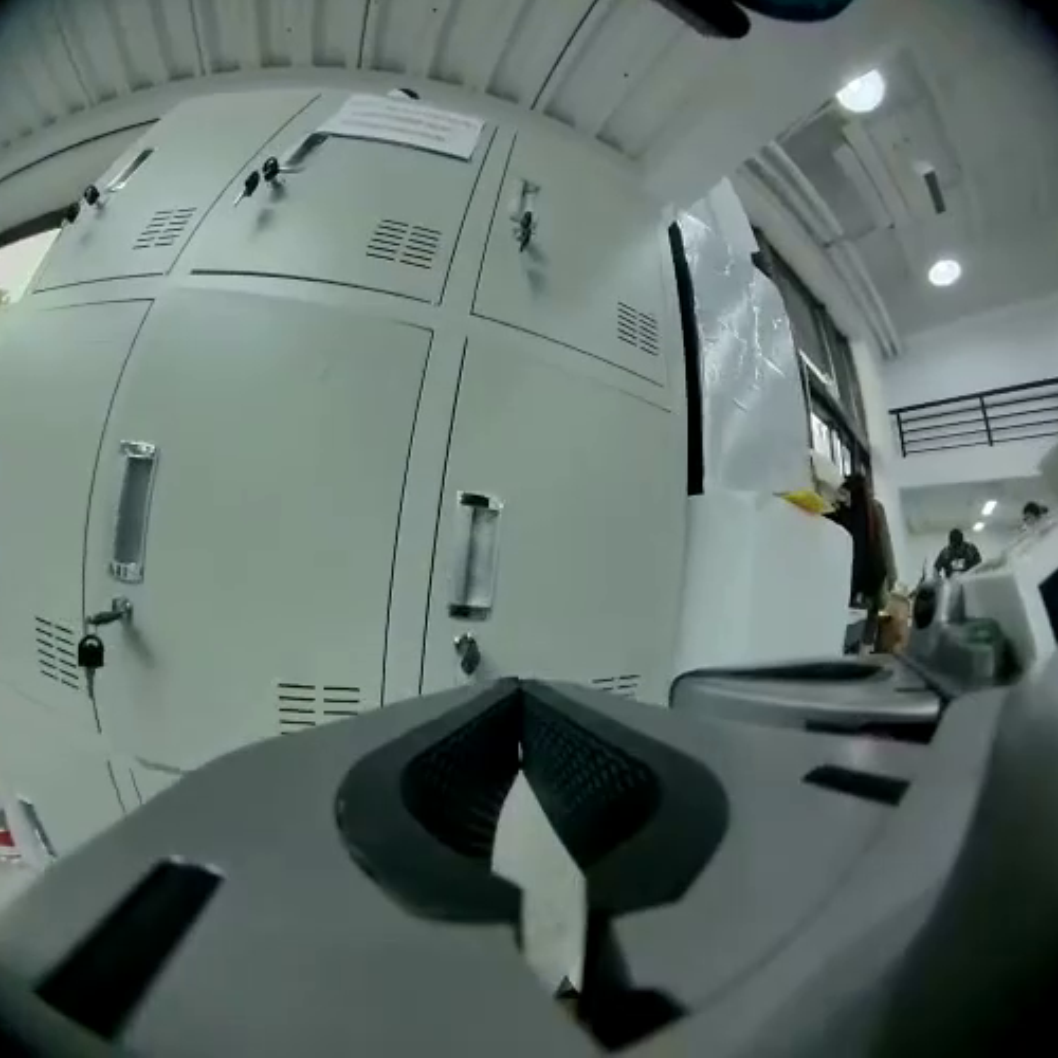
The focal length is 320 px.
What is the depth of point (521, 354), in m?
0.304
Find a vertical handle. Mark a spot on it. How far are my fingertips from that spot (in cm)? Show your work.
Where the fingertips would meet: at (540, 665), depth ~ 11.0 cm
Vertical handle: at (479, 511), depth ~ 27.9 cm
Forward = object depth - fingertip depth = 27.9 - 11.0 = 16.9 cm
Right of the fingertips ~ -4.3 cm
Down from the fingertips ~ -6.0 cm
Straight-line distance = sqrt(forward**2 + right**2 + down**2) = sqrt(16.9**2 + (-4.3)**2 + (-6.0)**2) = 18.4 cm
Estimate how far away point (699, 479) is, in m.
0.457
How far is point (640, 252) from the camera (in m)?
0.389
